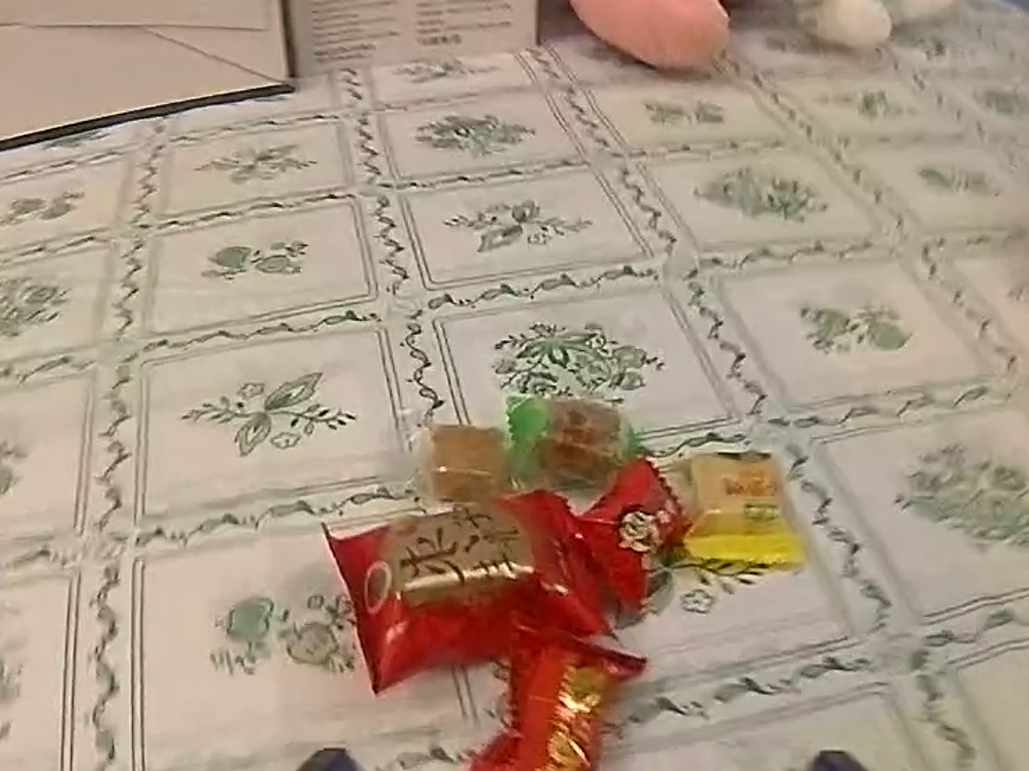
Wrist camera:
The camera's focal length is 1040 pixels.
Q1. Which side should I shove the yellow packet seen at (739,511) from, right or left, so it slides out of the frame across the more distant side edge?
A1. right

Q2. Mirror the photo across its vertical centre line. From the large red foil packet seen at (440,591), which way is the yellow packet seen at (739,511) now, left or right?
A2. left

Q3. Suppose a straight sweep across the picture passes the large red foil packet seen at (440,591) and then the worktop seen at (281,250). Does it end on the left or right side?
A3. left

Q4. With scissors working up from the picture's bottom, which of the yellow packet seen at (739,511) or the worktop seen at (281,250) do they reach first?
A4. the yellow packet

